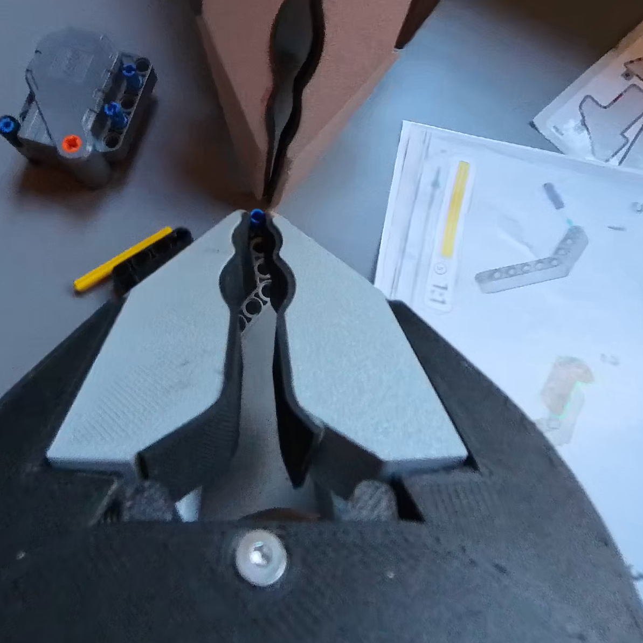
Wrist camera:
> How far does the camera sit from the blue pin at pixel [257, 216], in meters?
0.133 m
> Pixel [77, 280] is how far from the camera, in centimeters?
14.3 cm
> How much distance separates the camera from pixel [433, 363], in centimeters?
8.6 cm
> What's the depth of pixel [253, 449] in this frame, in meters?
0.149 m
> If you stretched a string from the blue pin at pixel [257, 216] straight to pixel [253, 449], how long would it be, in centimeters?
7.7 cm
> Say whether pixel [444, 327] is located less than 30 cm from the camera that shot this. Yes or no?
yes
